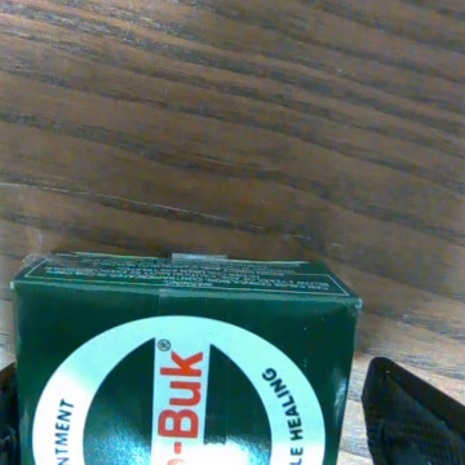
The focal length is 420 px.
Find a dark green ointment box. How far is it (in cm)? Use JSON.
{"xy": [184, 350], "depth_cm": 7.3}
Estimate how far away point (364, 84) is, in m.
0.088
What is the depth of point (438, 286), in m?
0.099
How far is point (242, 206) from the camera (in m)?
0.095
